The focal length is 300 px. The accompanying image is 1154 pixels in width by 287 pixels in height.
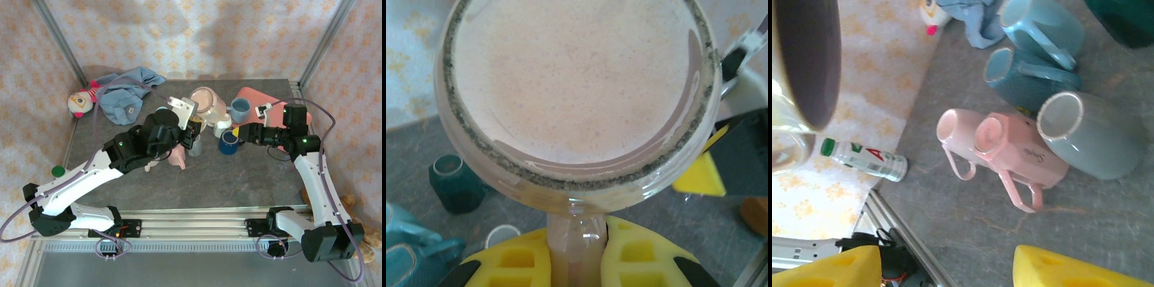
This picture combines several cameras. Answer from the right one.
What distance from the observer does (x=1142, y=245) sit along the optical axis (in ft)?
1.000

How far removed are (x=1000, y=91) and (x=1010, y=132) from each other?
8.9 centimetres

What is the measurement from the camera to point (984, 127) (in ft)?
1.235

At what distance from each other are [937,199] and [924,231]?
7.0cm

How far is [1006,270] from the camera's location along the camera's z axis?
420 mm

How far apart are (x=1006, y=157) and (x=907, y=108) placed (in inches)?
22.87

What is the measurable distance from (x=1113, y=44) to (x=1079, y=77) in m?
0.069

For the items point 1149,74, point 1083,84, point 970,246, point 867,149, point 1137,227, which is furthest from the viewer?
point 867,149

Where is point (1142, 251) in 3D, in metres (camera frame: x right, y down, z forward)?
(0.177, 0.106, 0.303)

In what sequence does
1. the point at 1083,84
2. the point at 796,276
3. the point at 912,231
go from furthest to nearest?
the point at 912,231, the point at 1083,84, the point at 796,276

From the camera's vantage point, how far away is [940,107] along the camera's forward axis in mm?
705

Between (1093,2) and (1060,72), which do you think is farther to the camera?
(1060,72)

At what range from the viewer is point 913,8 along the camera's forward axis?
2.674ft

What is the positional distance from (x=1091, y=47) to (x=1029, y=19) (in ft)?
0.332

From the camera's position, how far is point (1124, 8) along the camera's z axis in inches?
12.68

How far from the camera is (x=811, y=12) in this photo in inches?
5.82

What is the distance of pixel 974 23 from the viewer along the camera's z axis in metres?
0.618

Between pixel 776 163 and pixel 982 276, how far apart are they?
0.365 m

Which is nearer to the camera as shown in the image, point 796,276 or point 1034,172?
point 796,276

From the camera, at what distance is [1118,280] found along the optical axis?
0.229ft

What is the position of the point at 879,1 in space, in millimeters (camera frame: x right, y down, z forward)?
(-216, -367, 763)

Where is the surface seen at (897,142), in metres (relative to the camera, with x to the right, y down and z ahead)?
(-0.197, -0.002, 0.885)

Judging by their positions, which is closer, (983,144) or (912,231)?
(983,144)
